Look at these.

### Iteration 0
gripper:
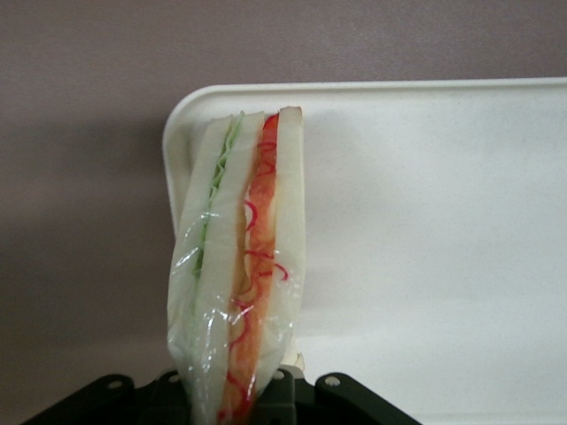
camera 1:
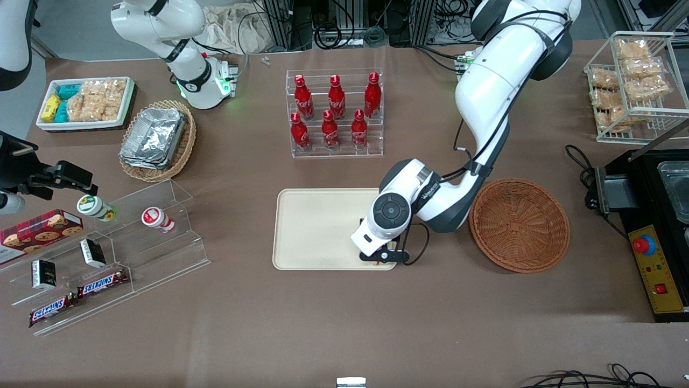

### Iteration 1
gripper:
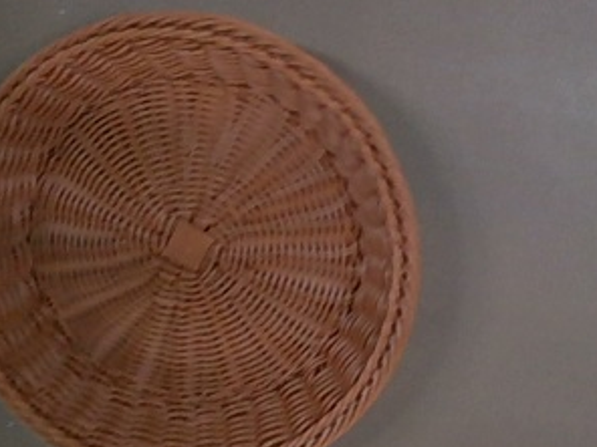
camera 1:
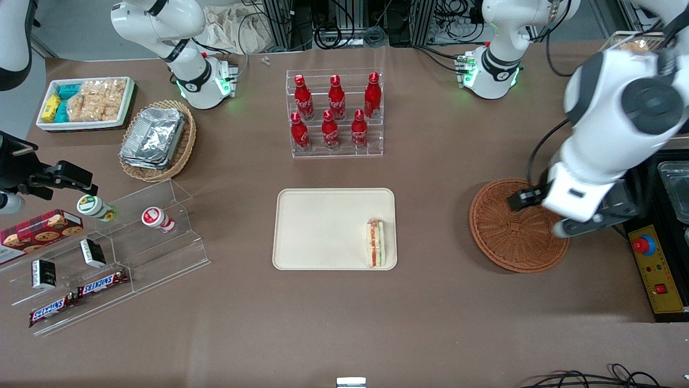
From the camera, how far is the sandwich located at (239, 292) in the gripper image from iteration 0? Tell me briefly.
About 11.0 centimeters.
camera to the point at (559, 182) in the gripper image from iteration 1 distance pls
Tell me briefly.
Around 49.2 centimeters.
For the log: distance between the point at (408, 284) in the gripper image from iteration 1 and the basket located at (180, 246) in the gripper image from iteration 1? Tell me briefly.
Around 15.2 centimeters.
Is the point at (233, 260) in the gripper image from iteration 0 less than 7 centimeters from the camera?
no
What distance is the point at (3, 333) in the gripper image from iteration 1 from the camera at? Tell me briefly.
Close to 51.5 centimeters.
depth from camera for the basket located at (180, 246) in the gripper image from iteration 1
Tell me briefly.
Somewhere near 51.3 centimeters.
